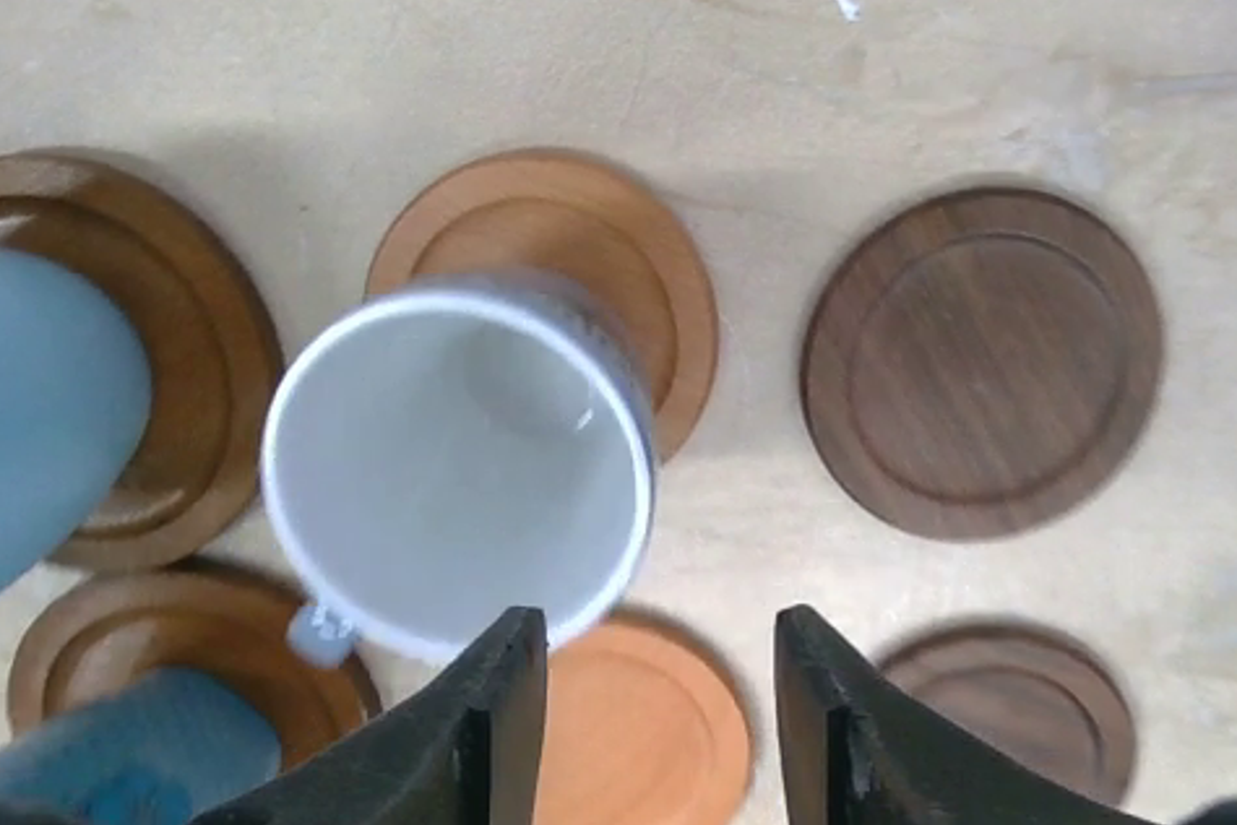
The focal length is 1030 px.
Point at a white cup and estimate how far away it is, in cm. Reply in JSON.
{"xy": [457, 438], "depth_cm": 24.7}
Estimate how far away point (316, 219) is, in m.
0.255
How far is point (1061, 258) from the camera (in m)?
0.246
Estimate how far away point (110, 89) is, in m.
0.246
